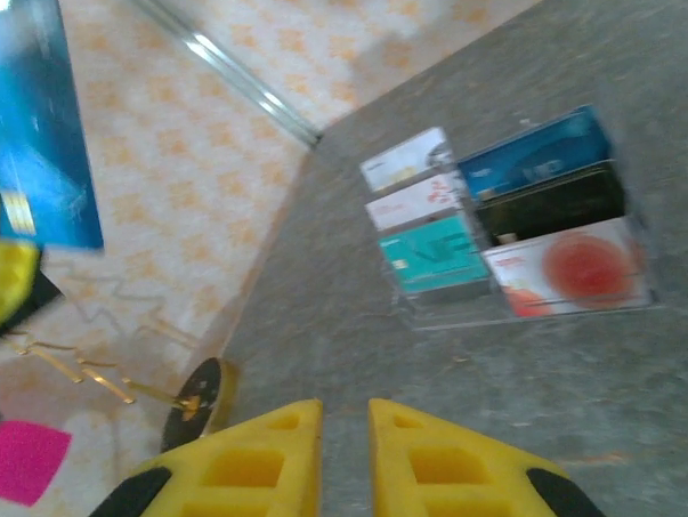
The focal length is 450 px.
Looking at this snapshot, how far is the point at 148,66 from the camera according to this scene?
0.76 metres

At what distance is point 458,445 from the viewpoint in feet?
0.23

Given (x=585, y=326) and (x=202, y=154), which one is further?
(x=202, y=154)

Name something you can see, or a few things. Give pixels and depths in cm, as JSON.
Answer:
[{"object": "thin blue plastic credit card", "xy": [39, 120], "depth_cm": 11.6}]

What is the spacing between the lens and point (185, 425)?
61.4 centimetres

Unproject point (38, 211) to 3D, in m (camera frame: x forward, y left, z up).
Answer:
(0.129, 0.089, 0.014)

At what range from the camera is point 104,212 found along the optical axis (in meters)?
0.70

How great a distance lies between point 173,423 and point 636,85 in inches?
26.54

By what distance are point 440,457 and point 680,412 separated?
0.750ft

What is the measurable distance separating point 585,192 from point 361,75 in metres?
0.58

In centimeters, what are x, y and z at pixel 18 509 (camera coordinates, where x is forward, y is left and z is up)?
(60.3, 43.8, -33.8)

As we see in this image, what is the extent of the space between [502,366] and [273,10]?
25.92 inches

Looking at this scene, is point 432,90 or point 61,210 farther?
point 432,90

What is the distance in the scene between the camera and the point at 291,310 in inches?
23.52

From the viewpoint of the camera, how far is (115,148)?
28.33 inches

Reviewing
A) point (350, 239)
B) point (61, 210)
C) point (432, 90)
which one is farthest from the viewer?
point (432, 90)

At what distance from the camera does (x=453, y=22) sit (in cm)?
61.1

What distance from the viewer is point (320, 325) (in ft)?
1.73
